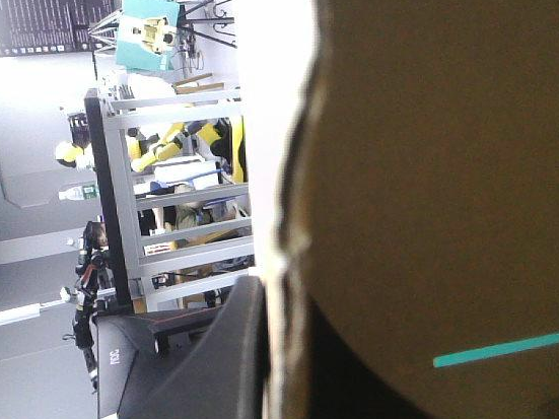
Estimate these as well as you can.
The spot at pixel x=96, y=310 is how far from the camera? Answer in a sentence.

The picture puts the spot at pixel x=96, y=310 at a depth of 2.11 meters.

camera distance: the spot at pixel x=26, y=341 less than the spot at pixel x=69, y=71? Write 1 for yes and 0 for no.

1

How distant is the spot at pixel x=39, y=99 from the spot at pixel x=26, y=341? Answer in a sentence.

The segment joining the spot at pixel x=26, y=341 and the spot at pixel x=39, y=99 has a length of 2.20 meters.

